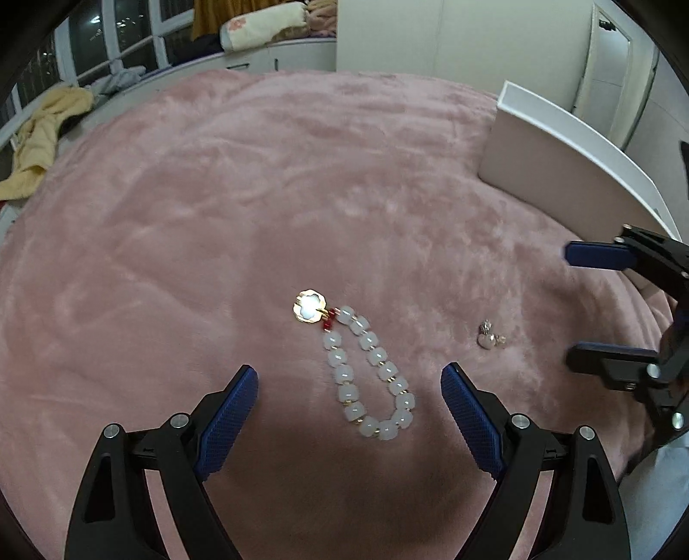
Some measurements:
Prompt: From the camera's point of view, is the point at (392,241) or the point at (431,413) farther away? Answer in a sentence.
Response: That would be the point at (392,241).

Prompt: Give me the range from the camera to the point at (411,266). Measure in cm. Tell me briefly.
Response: Looks like 17.0 cm.

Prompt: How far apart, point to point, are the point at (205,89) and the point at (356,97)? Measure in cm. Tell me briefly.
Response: Estimated: 28.6 cm.

